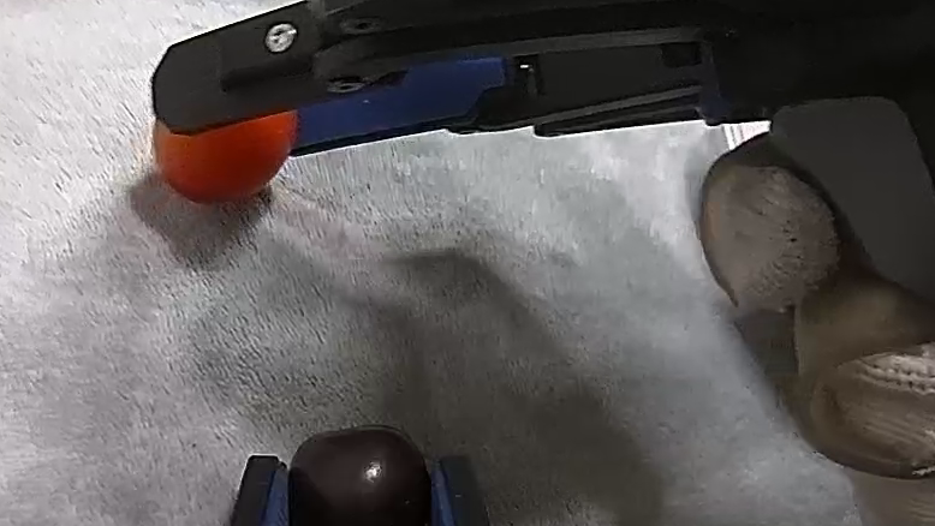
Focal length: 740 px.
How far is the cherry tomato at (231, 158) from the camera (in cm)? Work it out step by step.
Actual size: about 2.9 cm
Edges: (156, 163), (288, 155)
Size in pixels = sqrt((288 - 156)^2 + (163 - 155)^2) = 132 px
Depth = focal length * actual size / size in pixels = 740 * 2.9 / 132 = 16.3 cm
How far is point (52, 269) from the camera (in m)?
0.15
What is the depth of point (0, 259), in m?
0.14
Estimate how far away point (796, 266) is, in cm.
10.3
